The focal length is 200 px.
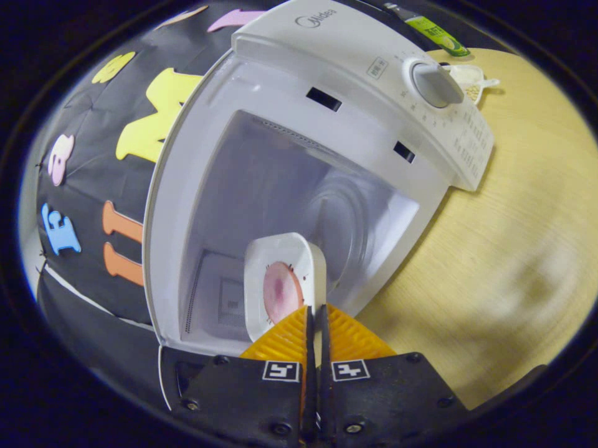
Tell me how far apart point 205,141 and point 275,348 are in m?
0.137

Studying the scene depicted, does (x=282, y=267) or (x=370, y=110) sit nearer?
(x=370, y=110)

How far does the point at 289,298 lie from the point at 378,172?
138mm

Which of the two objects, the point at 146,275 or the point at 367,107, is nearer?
the point at 367,107

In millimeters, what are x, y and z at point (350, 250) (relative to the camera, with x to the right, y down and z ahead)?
(62, 36, 232)

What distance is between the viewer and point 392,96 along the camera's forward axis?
0.275ft

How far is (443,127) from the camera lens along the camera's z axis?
0.318 ft

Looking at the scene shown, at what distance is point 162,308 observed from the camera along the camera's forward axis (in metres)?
0.158

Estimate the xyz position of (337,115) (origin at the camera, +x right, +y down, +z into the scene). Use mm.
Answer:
(24, -79, 108)

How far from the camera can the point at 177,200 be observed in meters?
0.116

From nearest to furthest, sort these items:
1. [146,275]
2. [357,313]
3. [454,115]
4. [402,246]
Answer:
[454,115] → [146,275] → [402,246] → [357,313]

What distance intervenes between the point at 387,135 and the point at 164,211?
6.71 inches

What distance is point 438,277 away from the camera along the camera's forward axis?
16.3 centimetres

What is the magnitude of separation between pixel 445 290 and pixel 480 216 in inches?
3.70

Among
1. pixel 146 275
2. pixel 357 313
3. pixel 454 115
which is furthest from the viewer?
pixel 357 313

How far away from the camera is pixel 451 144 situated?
0.105m

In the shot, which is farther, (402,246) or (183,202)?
(402,246)

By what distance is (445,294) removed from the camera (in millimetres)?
147

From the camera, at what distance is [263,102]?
96 millimetres

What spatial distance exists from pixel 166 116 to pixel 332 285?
593mm

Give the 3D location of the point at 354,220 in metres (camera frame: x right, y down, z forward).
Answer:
(0.071, -0.005, 0.246)

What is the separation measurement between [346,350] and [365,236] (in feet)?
0.525

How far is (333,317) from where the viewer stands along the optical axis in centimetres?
11.3
